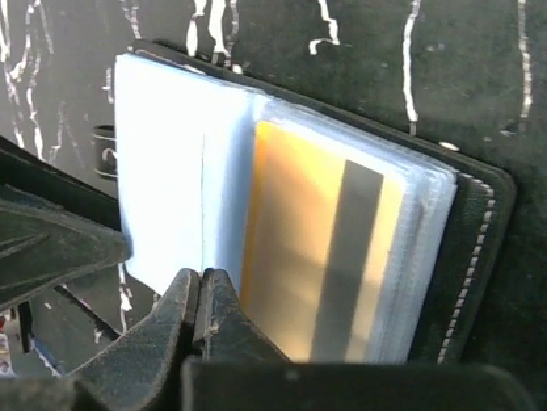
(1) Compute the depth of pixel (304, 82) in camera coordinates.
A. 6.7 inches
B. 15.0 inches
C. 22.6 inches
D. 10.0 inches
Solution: A
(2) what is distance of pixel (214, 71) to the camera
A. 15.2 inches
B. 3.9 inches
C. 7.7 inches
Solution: C
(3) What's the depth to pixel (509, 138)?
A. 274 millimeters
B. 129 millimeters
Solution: B
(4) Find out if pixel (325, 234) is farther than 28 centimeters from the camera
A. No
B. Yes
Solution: A
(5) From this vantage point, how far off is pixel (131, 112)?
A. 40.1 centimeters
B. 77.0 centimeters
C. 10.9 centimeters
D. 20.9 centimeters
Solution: D
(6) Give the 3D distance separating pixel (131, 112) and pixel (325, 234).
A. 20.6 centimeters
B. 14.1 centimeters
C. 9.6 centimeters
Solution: C
